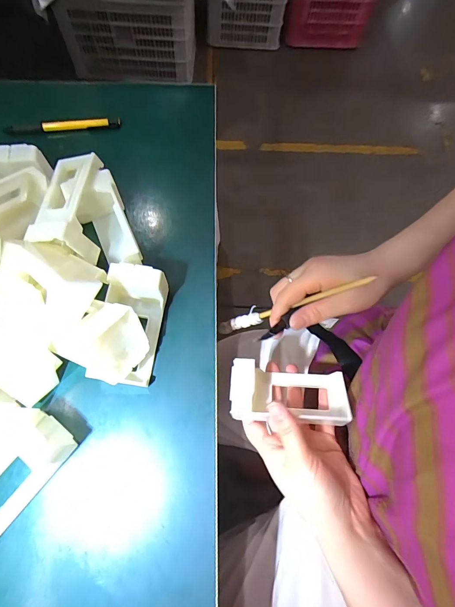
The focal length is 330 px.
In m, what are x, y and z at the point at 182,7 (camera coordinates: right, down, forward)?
(-0.161, -1.050, 1.212)

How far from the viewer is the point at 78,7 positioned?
111.6cm

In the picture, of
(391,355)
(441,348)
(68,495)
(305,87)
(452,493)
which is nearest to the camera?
(452,493)

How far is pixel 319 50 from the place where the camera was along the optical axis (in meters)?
1.681

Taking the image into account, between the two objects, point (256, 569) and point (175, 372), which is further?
point (256, 569)

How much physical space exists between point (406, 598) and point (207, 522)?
0.157 m

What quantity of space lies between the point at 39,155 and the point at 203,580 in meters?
0.440

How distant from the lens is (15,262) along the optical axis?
11.02 inches

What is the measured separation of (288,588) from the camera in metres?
0.388

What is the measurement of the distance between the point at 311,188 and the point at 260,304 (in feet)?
1.925

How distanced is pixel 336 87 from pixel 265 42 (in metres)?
0.421

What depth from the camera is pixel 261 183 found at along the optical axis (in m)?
1.392

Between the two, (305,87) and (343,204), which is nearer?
(343,204)

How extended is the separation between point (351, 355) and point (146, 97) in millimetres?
404

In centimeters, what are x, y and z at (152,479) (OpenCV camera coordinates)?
(-7.0, 16.3, 29.7)

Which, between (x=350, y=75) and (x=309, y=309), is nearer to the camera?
(x=309, y=309)

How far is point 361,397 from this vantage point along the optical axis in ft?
1.009

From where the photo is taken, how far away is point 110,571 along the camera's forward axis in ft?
0.882

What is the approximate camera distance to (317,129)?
182.2 cm

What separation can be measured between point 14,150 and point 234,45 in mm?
1666

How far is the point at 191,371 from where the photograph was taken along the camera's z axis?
328 mm

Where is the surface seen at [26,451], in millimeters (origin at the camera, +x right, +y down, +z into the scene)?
(-186, 137, 294)

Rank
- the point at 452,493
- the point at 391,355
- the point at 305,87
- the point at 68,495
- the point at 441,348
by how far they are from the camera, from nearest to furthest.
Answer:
the point at 452,493, the point at 441,348, the point at 391,355, the point at 68,495, the point at 305,87
